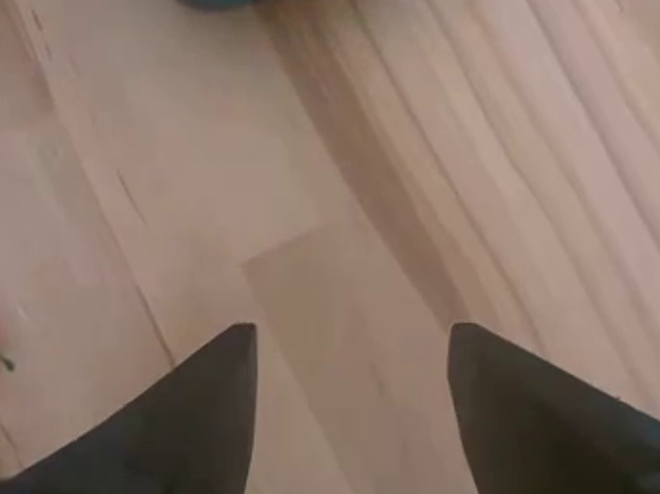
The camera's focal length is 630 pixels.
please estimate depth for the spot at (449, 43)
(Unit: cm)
approximately 33.9 centimetres

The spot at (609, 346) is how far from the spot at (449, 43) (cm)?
approximately 18.2 centimetres

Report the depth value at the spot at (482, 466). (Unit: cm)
approximately 9.2 centimetres

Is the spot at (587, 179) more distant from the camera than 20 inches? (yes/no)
no

